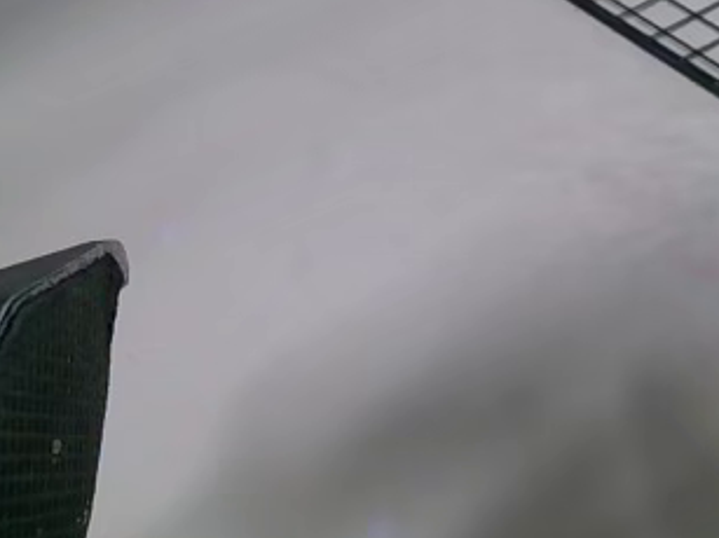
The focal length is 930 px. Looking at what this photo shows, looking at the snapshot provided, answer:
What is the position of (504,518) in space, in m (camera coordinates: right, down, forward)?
(0.026, 0.045, 0.170)

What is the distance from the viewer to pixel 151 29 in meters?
0.28

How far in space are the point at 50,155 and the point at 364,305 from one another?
4.11 inches

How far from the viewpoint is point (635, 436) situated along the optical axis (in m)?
0.18

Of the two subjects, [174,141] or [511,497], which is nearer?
[511,497]

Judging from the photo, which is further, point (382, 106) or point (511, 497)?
point (382, 106)

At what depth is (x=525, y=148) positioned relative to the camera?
23.1cm

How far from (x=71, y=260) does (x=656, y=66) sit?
0.644ft

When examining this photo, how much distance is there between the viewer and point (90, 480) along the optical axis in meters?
0.09

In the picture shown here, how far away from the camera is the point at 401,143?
237 millimetres

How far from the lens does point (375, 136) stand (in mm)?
240

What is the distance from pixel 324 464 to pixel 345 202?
7.1 cm

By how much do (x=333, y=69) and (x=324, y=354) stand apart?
9.7 cm

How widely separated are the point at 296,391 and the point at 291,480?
0.78 inches

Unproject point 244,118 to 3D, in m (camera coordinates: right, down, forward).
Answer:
(-0.031, -0.041, 0.250)

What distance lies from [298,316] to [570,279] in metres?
0.06

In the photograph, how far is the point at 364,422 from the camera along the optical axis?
186 millimetres

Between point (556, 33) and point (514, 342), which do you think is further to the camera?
point (556, 33)

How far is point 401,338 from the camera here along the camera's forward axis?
19.8 cm

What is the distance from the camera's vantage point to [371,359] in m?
0.20

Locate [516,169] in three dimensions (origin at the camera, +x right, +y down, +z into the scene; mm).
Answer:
(39, -25, 227)
